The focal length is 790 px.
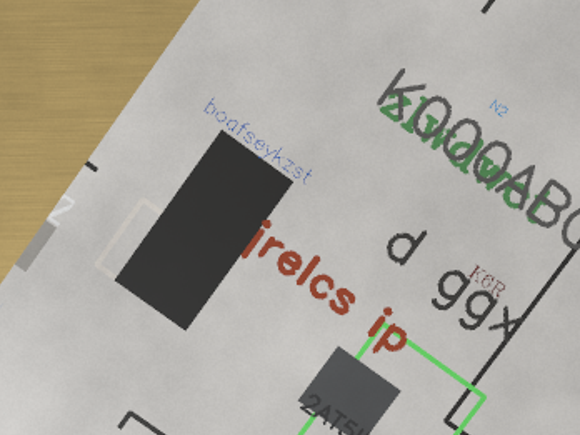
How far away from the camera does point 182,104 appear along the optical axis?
0.266 meters

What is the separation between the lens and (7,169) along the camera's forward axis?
26.8 centimetres

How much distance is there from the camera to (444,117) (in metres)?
0.264

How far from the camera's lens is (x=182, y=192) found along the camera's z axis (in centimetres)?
26.7

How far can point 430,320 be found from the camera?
0.266 metres
